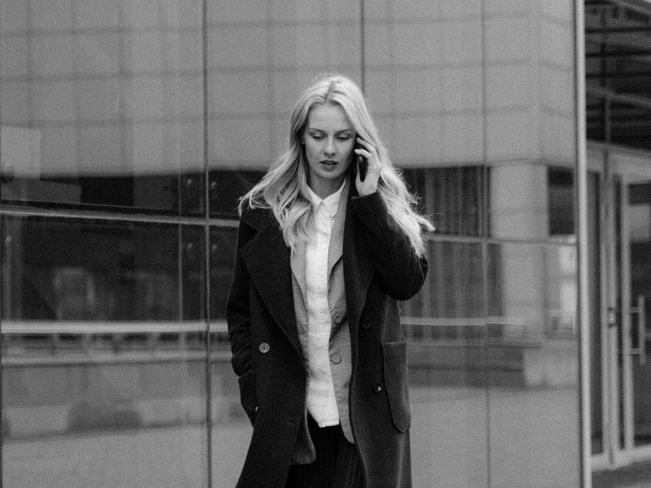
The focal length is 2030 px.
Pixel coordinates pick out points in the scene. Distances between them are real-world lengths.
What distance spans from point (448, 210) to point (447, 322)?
1.71ft

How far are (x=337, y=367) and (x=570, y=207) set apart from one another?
514cm

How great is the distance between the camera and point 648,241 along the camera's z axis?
18.4 metres

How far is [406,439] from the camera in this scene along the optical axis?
5928 millimetres

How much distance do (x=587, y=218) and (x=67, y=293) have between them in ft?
32.5

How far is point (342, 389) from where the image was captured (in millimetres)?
5840

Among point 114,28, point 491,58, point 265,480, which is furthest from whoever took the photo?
point 491,58

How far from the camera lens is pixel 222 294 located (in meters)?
7.73

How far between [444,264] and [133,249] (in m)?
2.60

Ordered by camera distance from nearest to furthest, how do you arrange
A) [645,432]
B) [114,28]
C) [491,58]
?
[114,28]
[491,58]
[645,432]

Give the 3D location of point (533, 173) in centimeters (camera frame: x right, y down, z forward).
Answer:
(105, -36, 1039)

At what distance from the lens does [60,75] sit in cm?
679

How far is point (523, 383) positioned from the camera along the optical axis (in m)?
10.2

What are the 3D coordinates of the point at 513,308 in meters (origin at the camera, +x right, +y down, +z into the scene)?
(0.93, 0.32, 10.16)

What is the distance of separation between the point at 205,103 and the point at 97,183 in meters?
0.83

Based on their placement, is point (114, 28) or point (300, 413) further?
point (114, 28)

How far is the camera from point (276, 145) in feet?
26.6

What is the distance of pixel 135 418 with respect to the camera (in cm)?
717

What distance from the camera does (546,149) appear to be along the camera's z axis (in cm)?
1054

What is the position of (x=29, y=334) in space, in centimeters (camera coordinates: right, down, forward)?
(-97, 30, 661)

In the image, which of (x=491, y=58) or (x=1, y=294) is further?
(x=491, y=58)

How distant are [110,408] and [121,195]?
746mm

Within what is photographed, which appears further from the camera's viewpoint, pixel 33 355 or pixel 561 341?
pixel 561 341
